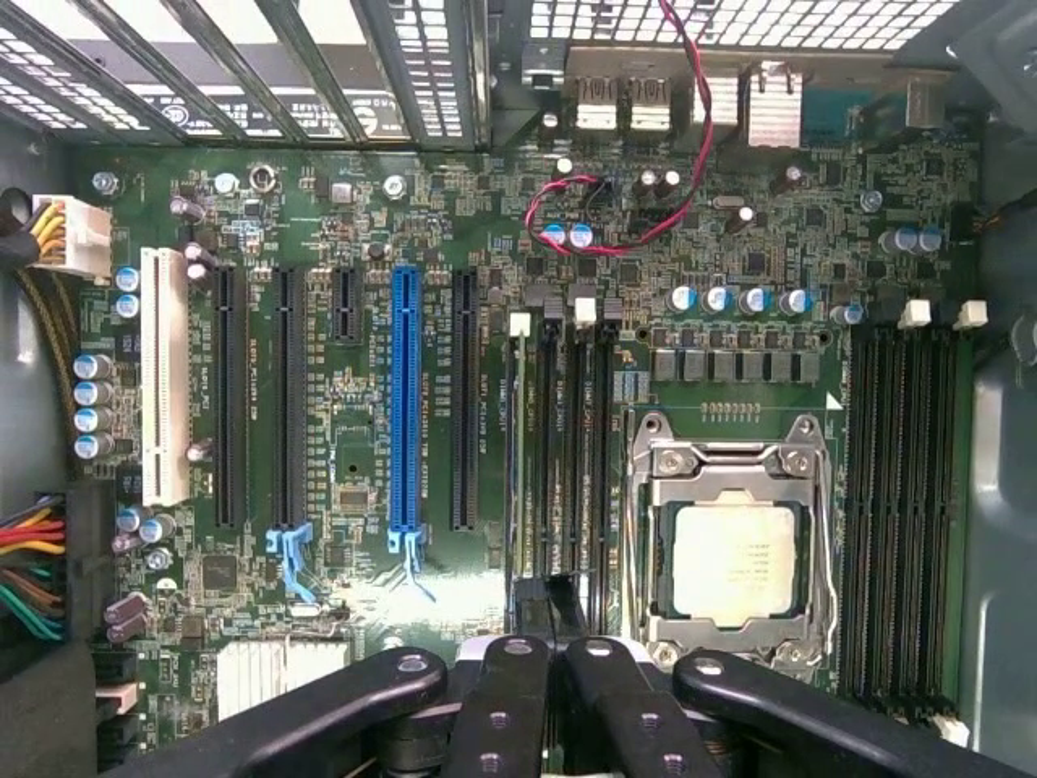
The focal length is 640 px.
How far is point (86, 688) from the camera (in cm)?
20.1
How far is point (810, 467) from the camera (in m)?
0.228
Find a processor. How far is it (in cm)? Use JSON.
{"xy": [733, 558], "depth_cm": 22.7}
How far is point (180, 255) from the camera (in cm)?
21.6
